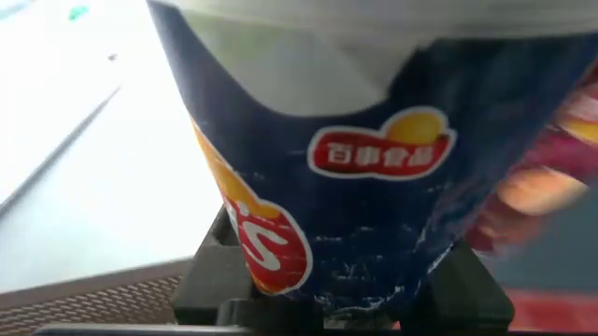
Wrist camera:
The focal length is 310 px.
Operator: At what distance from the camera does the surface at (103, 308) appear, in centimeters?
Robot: 33.0 cm.
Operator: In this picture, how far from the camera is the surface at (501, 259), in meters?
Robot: 0.247 m.
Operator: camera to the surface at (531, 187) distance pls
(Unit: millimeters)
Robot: 202 mm.
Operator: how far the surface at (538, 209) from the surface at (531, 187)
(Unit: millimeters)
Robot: 19 mm.
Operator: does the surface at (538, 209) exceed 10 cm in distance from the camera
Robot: Yep.
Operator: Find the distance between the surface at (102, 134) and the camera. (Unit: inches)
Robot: 71.3 in.
